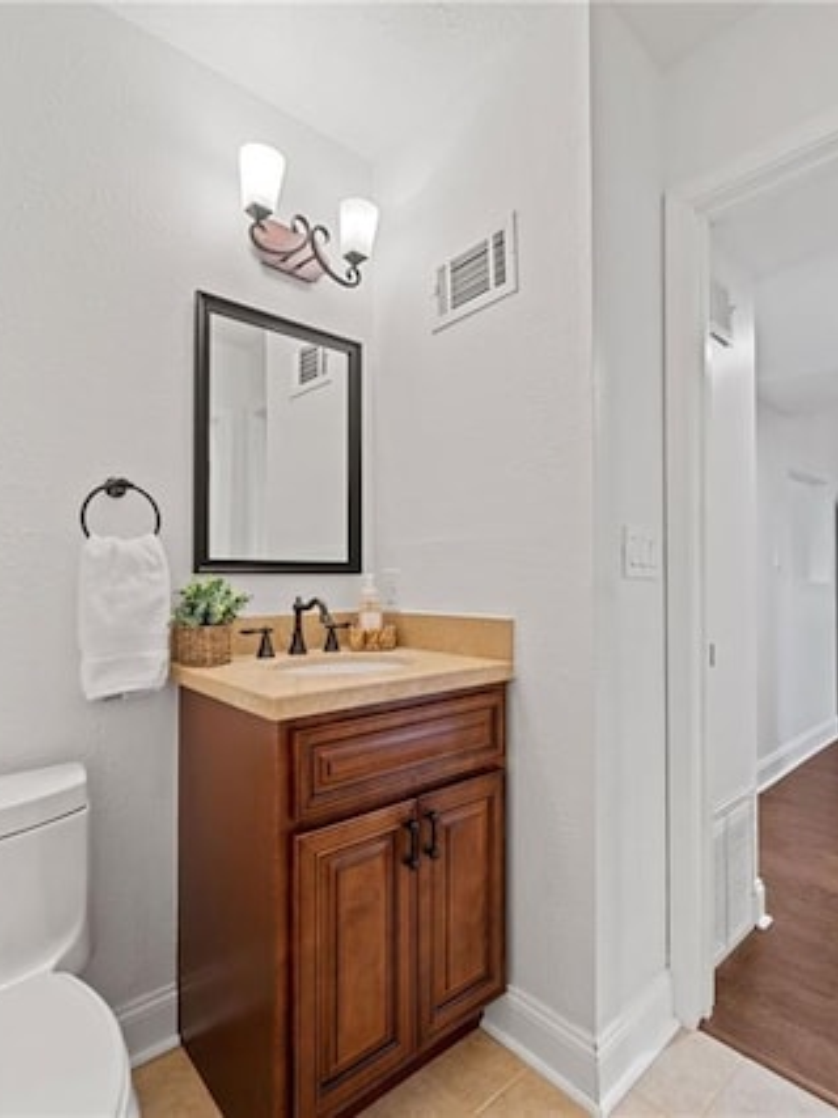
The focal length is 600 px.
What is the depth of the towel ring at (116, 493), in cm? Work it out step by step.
Edge pixels: (77, 513), (163, 513)
True size ≈ 20.6 cm
Size in pixels = 163 − 77 = 86 px
Distance from the camera = focal length × true size / size in pixels = 600 × 20.6 / 86 = 143.7 cm
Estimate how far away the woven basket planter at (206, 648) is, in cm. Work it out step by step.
Edge pixels: (170, 646), (233, 646)
True size ≈ 15.5 cm
Size in pixels = 233 − 170 = 63 px
Distance from the camera = focal length × true size / size in pixels = 600 × 15.5 / 63 = 147.6 cm
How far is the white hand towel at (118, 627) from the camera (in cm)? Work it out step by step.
Edge pixels: (122, 537), (122, 695)
True size ≈ 36.3 cm
Size in pixels = 695 − 537 = 158 px
Distance from the camera = focal length × true size / size in pixels = 600 × 36.3 / 158 = 137.8 cm
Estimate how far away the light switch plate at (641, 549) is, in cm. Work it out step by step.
Edge pixels: (641, 526), (641, 579)
True size ≈ 13.2 cm
Size in pixels = 579 − 526 = 53 px
Distance from the camera = focal length × true size / size in pixels = 600 × 13.2 / 53 = 149.4 cm
